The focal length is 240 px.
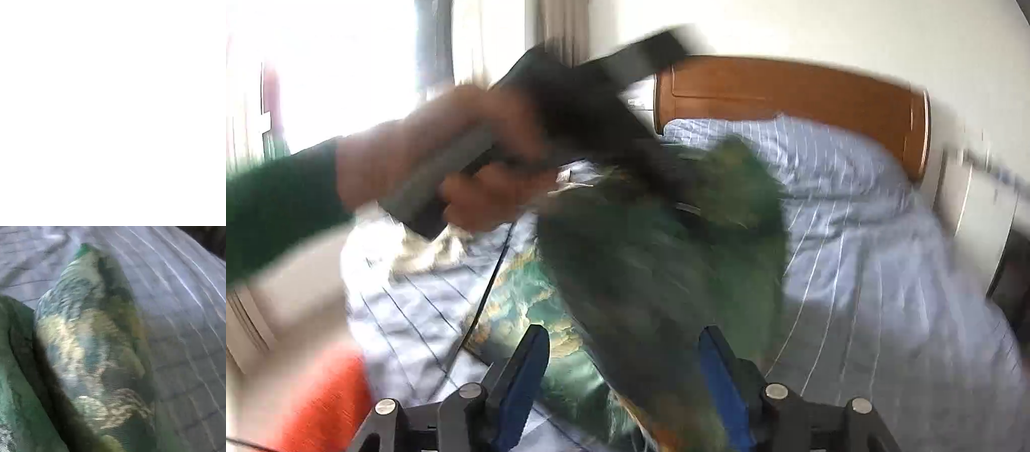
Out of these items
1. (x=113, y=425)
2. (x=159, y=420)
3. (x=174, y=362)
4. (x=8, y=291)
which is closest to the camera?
(x=113, y=425)

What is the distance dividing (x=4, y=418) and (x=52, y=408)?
0.73 inches

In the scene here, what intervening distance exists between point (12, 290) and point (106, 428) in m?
0.42

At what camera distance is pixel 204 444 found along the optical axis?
277 mm

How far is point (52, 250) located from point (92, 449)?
0.54m

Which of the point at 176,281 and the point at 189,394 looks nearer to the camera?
the point at 189,394

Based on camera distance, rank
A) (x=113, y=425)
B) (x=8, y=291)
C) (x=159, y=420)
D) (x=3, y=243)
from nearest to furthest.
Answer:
1. (x=113, y=425)
2. (x=159, y=420)
3. (x=8, y=291)
4. (x=3, y=243)

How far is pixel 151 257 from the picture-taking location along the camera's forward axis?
0.59m

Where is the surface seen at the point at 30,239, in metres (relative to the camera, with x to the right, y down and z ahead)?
(-0.201, -0.263, 0.555)

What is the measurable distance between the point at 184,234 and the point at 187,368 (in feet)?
1.98

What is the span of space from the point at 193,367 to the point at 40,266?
14.15 inches

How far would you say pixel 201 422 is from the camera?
0.30 m

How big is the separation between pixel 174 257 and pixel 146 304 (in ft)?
0.77

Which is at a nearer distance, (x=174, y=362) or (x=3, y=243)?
(x=174, y=362)

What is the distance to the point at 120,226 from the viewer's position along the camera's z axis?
69.1 cm

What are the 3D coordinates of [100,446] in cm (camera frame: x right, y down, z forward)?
(-0.3, 3.0, 6.3)

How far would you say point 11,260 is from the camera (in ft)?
1.57

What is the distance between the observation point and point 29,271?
0.47 metres

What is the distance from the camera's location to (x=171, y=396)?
31.5 centimetres

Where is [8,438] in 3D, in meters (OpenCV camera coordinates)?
(-0.027, 0.025, 0.055)

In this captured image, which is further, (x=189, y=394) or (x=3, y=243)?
(x=3, y=243)

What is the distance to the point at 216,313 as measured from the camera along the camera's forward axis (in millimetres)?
504

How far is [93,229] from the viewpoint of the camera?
632 millimetres
